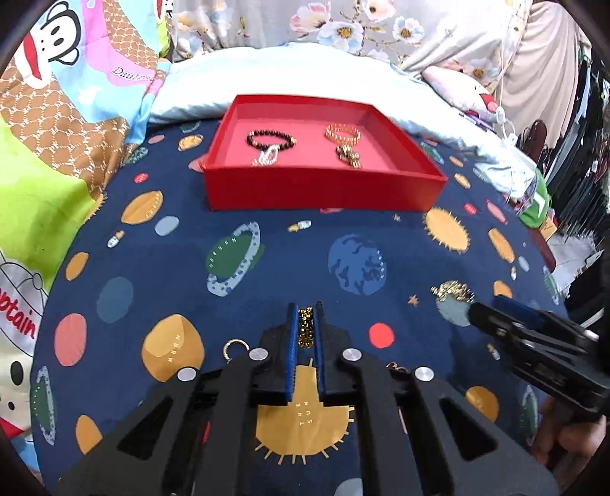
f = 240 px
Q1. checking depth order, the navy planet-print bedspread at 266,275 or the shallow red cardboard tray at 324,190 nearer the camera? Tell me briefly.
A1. The navy planet-print bedspread is closer.

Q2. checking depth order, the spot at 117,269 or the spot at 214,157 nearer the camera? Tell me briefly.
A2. The spot at 117,269 is closer.

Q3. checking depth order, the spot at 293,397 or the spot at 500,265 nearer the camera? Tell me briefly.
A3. The spot at 293,397 is closer.

